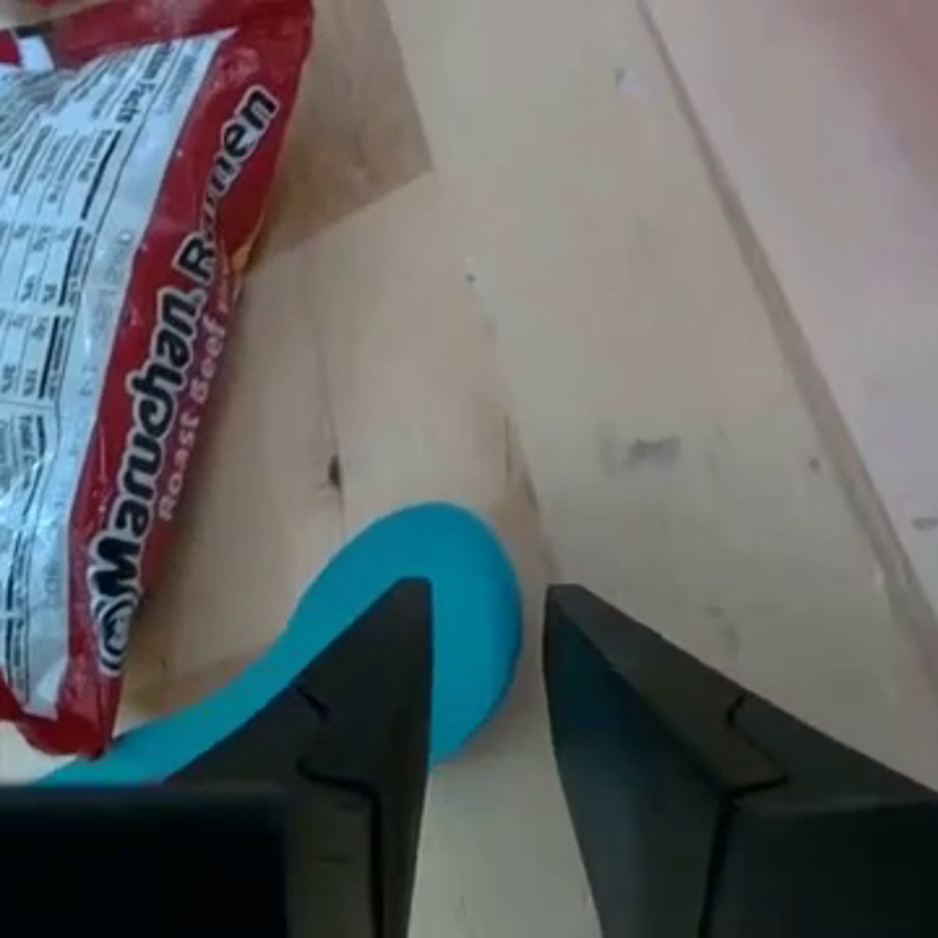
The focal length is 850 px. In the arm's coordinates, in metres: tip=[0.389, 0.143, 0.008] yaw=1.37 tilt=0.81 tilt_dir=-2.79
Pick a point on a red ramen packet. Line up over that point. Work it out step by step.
Red ramen packet: pixel (9, 363)
Going straight down, the gripper lands at: (523, 627)
Gap right in the image: about -0.077 m
Gap up in the image: about 0.044 m
Image right, in the arm's axes = (cos(yaw), sin(yaw)) = (cos(1.37), sin(1.37)) = (0.199, 0.980)
Image up, in the arm's axes = (-sin(yaw), cos(yaw)) = (-0.980, 0.199)
Move = gap right * image right + gap up * image up = -0.077 * (0.199, 0.980) + 0.044 * (-0.980, 0.199) = (-0.058, -0.067) m
Goal = tip + move = (0.389, 0.143) + (-0.058, -0.067) = (0.331, 0.076) m
Distance to move = sqrt((-0.058)^2 + (-0.067)^2) = 0.089 m
Lined up before the move (within 0.02 m)? 0.089 >= 0.02, so no
